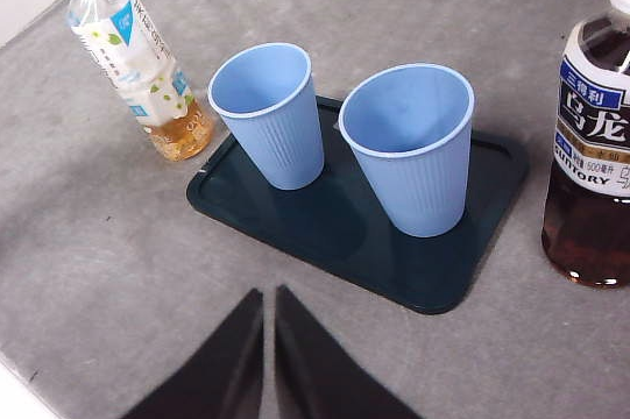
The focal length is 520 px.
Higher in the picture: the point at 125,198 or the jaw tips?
The point at 125,198.

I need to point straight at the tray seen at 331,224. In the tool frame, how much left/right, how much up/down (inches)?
Right 2.1 in; down 4.6 in.

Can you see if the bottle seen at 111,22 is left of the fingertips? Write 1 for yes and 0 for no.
1

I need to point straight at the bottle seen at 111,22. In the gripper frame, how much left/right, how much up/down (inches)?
Left 4.9 in; up 1.4 in.

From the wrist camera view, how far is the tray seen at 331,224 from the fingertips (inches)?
Approx. 12.2 in.

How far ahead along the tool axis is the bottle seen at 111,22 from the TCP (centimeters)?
Approx. 33.3 cm.

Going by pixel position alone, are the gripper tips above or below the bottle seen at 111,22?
Below.

